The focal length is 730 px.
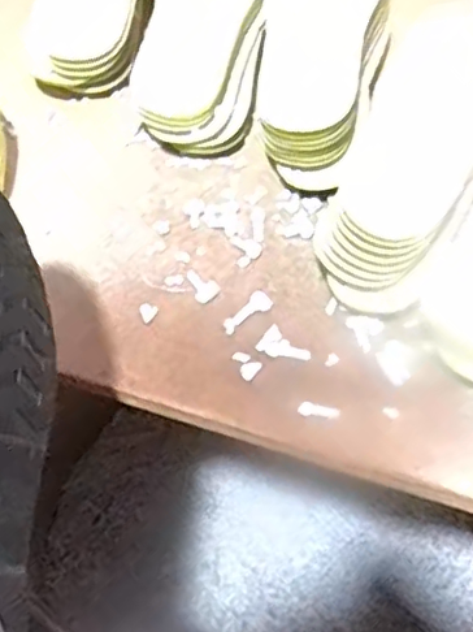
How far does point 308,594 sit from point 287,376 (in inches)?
17.67

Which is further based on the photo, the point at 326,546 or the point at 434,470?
the point at 326,546

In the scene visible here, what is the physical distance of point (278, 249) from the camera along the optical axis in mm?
508

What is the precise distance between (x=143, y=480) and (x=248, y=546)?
16.8 cm

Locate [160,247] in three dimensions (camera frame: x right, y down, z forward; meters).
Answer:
(-0.052, -0.047, 0.506)

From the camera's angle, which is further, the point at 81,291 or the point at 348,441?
the point at 81,291

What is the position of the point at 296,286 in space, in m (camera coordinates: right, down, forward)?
(0.040, -0.019, 0.492)

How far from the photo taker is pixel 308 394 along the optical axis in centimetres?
44.4

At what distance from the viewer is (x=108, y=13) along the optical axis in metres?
0.583

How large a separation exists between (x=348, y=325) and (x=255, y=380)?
0.073 m

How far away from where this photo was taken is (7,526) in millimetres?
287

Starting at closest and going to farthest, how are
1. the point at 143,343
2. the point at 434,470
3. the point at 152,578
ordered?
the point at 434,470, the point at 143,343, the point at 152,578

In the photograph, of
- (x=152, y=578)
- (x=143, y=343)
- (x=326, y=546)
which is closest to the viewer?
(x=143, y=343)

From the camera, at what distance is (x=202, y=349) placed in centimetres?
46.2

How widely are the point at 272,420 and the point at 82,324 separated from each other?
0.139 metres

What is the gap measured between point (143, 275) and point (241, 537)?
0.442 metres

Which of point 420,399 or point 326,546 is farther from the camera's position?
point 326,546

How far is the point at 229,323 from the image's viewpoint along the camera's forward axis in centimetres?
47.1

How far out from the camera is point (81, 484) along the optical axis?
3.012 feet

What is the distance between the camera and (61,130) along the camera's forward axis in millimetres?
570

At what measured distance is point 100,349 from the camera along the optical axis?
1.529ft

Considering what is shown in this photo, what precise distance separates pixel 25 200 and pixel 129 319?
130mm

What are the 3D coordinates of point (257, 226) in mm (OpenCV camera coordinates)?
(15, -62, 515)
